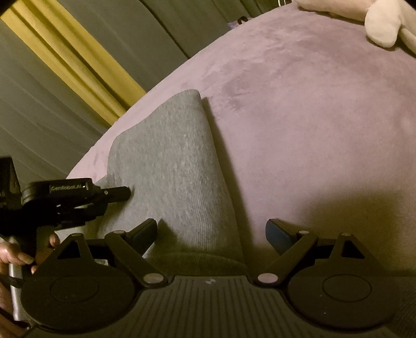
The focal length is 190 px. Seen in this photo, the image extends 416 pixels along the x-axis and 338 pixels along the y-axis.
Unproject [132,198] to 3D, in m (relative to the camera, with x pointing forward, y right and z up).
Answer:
(0.212, -0.094, -0.022)

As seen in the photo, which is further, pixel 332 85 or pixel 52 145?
pixel 52 145

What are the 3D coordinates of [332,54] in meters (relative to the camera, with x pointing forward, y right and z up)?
(0.217, 0.191, 0.199)

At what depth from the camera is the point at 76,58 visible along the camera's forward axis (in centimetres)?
73.0

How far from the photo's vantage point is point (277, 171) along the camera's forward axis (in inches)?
7.17

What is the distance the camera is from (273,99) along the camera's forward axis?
0.763 ft

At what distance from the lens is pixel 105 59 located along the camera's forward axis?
82.9 cm

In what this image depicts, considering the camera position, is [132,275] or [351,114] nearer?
[132,275]

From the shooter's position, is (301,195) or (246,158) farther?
(246,158)

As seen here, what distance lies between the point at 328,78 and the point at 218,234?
242 millimetres

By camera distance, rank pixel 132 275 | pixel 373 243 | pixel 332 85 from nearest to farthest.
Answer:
1. pixel 132 275
2. pixel 373 243
3. pixel 332 85

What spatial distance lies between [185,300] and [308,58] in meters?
0.34

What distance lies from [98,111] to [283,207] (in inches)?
49.17

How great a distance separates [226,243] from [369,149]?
0.16 meters

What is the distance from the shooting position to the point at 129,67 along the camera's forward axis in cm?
93.0

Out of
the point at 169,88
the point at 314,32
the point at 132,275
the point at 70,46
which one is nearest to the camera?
the point at 132,275

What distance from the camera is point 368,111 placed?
0.505ft

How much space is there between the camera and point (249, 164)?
0.20 metres

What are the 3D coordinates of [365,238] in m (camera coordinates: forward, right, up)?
(0.113, 0.122, -0.047)

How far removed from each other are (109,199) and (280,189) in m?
0.19

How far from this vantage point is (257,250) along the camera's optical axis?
15.1 centimetres

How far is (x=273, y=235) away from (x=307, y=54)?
11.74 inches

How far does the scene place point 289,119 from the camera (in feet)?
0.67
